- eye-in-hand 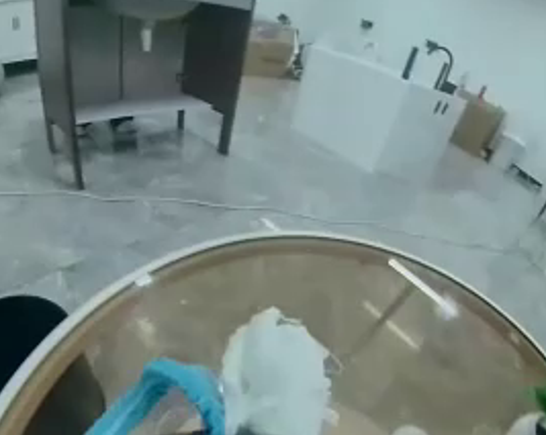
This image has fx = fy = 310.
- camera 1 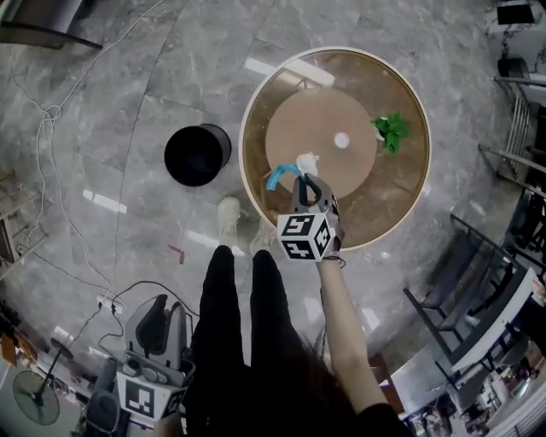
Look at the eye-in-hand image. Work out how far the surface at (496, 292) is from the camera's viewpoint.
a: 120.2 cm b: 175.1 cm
a
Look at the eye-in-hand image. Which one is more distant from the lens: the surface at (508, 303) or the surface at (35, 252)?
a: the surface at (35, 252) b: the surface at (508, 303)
b
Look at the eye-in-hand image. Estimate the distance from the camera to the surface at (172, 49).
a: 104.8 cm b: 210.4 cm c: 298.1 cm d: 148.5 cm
d
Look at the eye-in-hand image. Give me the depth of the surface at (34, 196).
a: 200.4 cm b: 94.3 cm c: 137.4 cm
b
